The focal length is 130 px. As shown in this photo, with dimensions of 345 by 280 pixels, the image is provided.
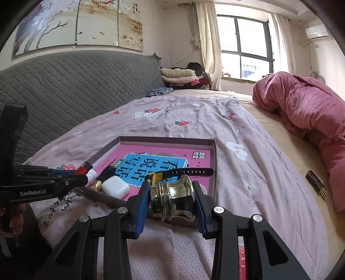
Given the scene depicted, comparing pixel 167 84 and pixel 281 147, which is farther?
pixel 167 84

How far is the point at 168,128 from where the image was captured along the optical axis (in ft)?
1.670

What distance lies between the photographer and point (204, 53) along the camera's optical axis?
2062mm

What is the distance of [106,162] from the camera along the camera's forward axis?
0.335 m

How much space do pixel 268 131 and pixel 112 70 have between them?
47.60 inches

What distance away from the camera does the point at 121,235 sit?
0.055 m

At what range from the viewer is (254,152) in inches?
12.60

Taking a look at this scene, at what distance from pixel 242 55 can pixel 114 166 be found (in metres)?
3.785

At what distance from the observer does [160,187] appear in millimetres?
106

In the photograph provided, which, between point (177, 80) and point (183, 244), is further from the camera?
point (177, 80)

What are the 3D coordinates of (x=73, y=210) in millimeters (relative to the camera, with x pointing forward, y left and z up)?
(194, 199, -122)

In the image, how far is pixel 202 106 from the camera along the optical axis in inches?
26.64

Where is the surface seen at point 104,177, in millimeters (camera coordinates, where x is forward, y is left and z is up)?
(264, 147, -60)

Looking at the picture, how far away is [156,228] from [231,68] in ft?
12.170

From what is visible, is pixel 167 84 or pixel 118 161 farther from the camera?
pixel 167 84

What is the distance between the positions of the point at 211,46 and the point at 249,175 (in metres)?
2.722

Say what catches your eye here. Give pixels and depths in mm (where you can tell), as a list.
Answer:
- white earbud case (115, 186): 223 mm
- brass door knob (172, 200): 97 mm
- small dark tag (315, 183)
- grey padded headboard (75, 85): 621 mm

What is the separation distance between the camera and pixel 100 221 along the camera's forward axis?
0.066 m
